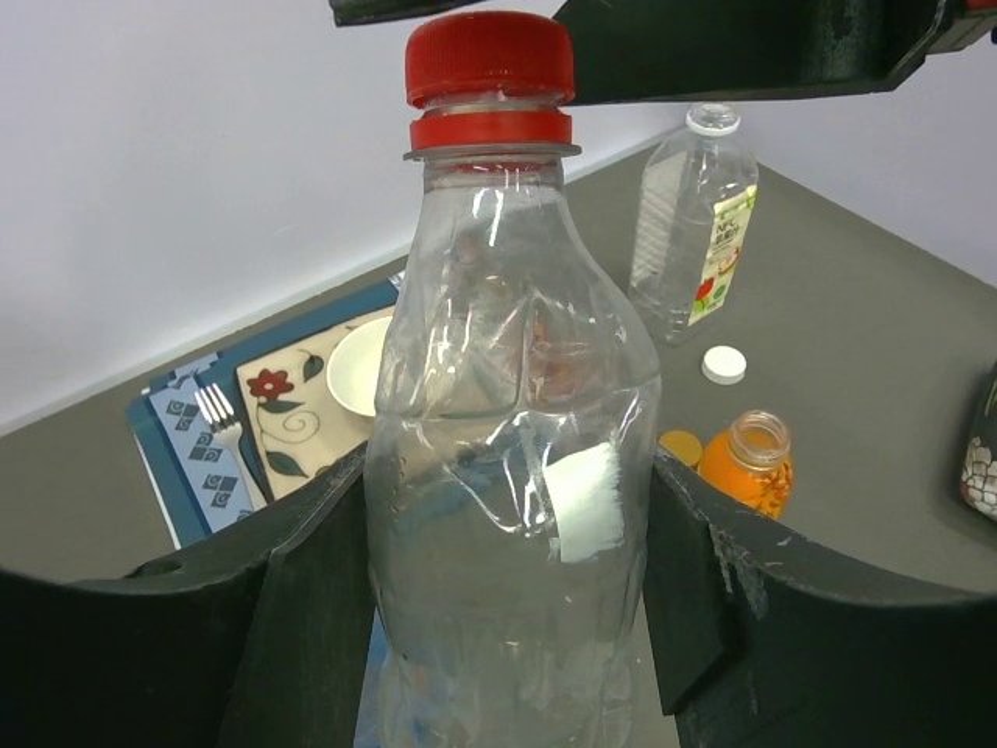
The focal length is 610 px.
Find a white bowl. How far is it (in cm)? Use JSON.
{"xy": [351, 370], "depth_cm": 54.5}
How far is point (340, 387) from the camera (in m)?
0.521
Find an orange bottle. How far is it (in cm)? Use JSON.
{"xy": [745, 463], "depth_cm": 41.2}
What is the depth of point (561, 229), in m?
0.109
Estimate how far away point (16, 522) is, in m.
0.534
